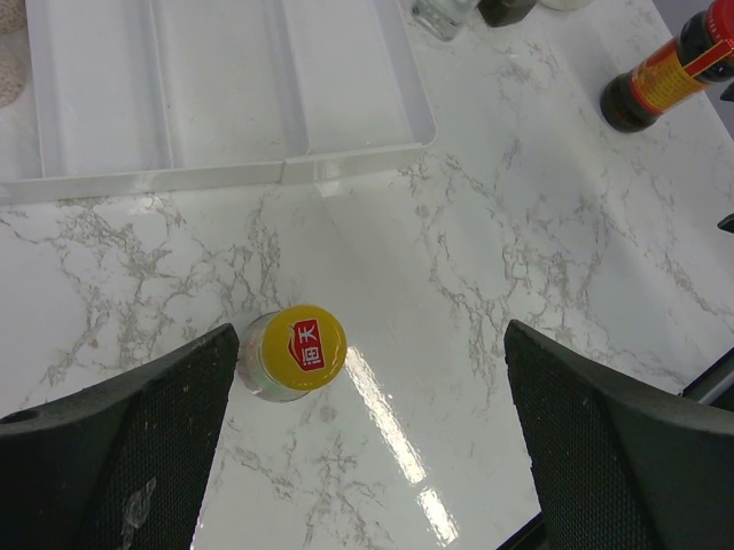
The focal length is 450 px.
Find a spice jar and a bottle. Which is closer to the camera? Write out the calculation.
Spice jar: at (291, 355), depth ≈ 16.8 cm
Bottle: at (696, 57), depth ≈ 39.7 cm
Depths: 16.8 < 39.7
Closer to the camera: spice jar
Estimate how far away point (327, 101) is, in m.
0.402
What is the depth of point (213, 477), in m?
0.321
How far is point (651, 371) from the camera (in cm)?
44.8
